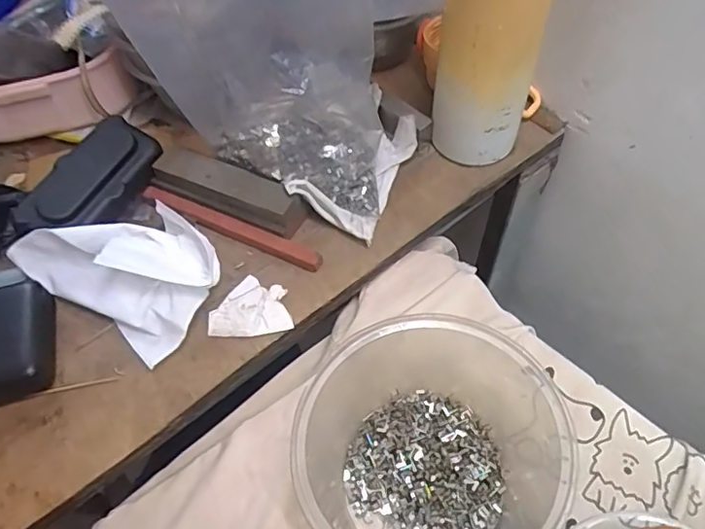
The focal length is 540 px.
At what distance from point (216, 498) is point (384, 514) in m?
0.101

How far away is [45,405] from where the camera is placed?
348 mm

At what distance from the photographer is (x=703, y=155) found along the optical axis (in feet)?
1.218

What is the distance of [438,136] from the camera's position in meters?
0.442

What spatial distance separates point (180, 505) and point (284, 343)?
0.113 m

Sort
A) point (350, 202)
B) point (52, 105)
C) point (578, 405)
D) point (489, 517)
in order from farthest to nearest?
point (52, 105) > point (350, 202) > point (578, 405) > point (489, 517)

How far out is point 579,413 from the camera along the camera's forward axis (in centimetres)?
35.6

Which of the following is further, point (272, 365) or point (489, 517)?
point (272, 365)

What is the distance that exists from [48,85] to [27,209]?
108 millimetres

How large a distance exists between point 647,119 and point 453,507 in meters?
0.307

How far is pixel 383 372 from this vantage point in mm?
360

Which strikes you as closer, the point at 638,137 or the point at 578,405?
the point at 578,405

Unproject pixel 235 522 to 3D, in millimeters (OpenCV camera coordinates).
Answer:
(-67, 149, 321)

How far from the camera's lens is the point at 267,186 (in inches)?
15.69

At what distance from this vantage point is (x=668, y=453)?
13.31 inches

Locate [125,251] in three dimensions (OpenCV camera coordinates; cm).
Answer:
(-14.4, -0.8, 36.3)

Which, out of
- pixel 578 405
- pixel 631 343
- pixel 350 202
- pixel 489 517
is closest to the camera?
pixel 489 517

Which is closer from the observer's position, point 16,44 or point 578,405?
point 578,405

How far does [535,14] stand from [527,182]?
0.175m

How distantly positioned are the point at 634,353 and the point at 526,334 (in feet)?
0.859

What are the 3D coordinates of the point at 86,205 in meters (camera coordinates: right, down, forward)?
(-0.178, -0.040, 0.382)

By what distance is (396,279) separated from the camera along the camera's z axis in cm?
41.5

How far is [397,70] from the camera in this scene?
1.672ft
